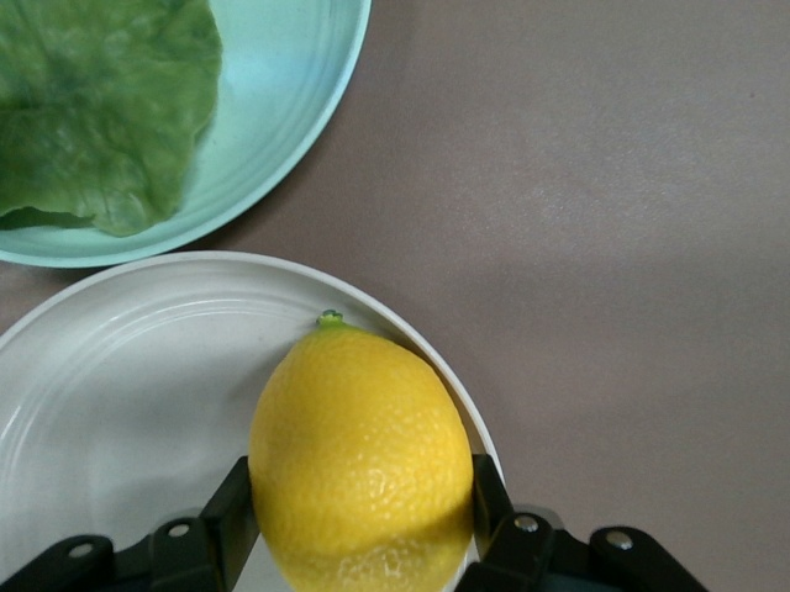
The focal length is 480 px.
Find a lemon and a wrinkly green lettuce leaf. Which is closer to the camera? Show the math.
Lemon: at (361, 455), depth ≈ 11.7 cm
Wrinkly green lettuce leaf: at (108, 80), depth ≈ 16.4 cm
Compare the depths: 11.7 < 16.4
Closer: lemon
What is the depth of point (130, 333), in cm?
16.7
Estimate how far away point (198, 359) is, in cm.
17.2
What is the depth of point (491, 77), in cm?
17.9
